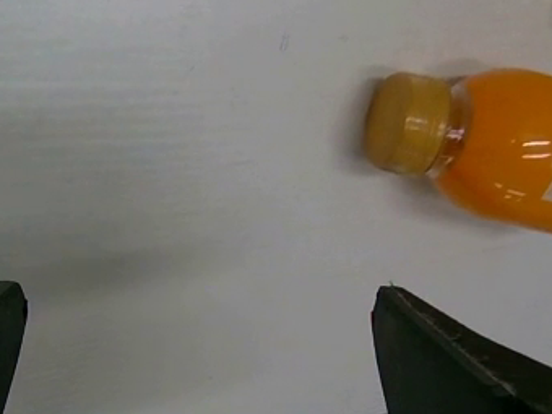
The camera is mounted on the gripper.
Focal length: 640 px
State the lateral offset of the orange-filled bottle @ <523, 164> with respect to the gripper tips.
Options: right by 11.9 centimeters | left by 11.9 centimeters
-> right by 11.9 centimeters
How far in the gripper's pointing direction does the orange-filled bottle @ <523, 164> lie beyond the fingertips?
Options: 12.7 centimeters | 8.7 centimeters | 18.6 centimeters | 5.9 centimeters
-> 8.7 centimeters
